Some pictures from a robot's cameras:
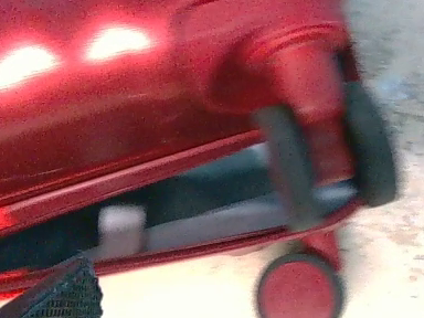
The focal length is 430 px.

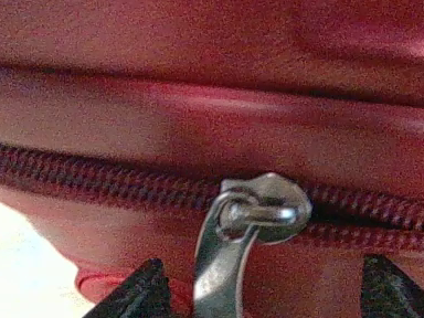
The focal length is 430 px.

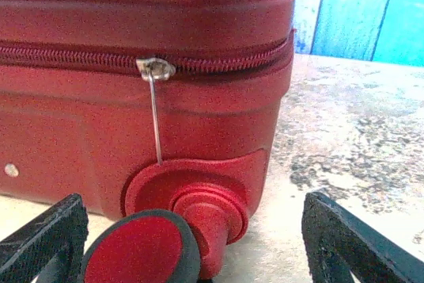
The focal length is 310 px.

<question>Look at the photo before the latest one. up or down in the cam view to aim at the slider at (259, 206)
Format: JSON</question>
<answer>{"result": "up"}</answer>
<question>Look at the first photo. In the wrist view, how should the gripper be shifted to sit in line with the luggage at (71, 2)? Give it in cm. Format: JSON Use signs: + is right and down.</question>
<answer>{"right_cm": -7.1, "down_cm": -4.2}</answer>
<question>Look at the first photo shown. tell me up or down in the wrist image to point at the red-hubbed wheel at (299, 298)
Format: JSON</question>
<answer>{"result": "down"}</answer>
